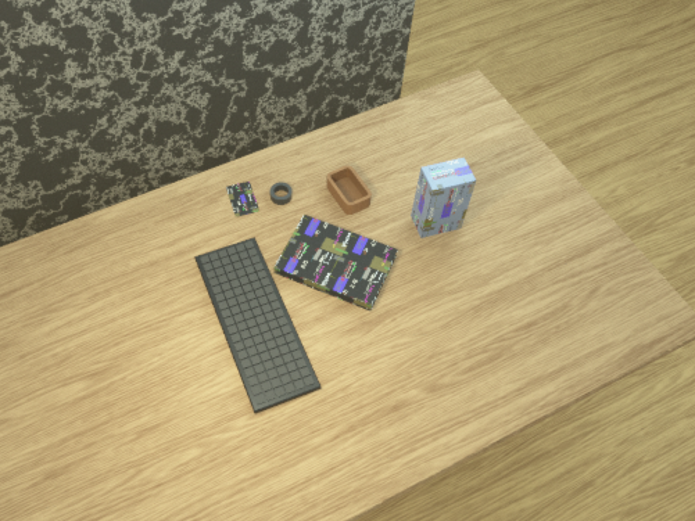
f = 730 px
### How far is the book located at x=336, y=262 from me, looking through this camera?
1.47 m

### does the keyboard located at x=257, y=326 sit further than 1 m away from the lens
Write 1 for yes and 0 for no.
1

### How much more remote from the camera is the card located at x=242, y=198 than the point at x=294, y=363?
0.22 m

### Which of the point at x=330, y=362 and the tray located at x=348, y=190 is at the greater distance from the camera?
the tray located at x=348, y=190

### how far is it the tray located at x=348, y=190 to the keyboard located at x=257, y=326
0.39 m

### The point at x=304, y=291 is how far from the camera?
1.46 m

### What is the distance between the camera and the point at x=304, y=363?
1.36 m

